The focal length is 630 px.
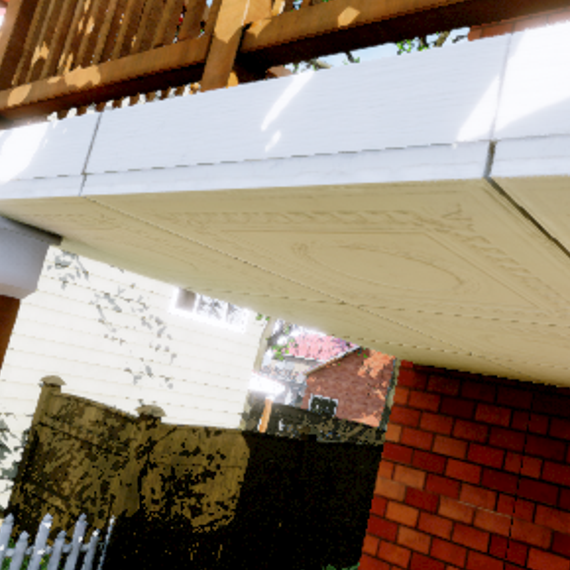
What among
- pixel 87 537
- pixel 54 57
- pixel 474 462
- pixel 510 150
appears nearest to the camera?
pixel 510 150

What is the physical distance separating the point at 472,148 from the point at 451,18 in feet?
1.10

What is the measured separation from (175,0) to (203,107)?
0.53 m

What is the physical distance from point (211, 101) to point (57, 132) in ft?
1.89

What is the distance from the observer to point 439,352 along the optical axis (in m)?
3.13

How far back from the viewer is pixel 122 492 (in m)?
8.71

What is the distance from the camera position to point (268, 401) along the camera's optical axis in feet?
57.8

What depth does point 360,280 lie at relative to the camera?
1.67 meters

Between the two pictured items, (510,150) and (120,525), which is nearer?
(510,150)

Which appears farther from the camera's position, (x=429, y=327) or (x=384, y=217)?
(x=429, y=327)

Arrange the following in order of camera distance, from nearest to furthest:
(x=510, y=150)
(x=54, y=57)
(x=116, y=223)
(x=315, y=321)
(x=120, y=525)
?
1. (x=510, y=150)
2. (x=116, y=223)
3. (x=54, y=57)
4. (x=315, y=321)
5. (x=120, y=525)

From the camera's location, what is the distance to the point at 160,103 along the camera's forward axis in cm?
135

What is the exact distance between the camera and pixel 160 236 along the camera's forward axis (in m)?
1.75

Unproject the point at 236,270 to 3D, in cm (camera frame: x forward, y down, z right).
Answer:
(201, -4, -13)

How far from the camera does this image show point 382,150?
2.97 feet

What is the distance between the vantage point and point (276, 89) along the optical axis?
110 cm

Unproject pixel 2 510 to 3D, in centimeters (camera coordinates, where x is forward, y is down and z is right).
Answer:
(1078, 361, -438)

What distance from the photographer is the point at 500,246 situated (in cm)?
105

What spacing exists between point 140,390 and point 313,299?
1062cm

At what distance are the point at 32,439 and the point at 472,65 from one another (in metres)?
11.0

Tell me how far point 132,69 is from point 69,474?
366 inches

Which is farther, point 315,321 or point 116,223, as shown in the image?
point 315,321

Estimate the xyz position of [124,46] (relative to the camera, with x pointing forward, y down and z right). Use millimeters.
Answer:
(1747, -622, -401)
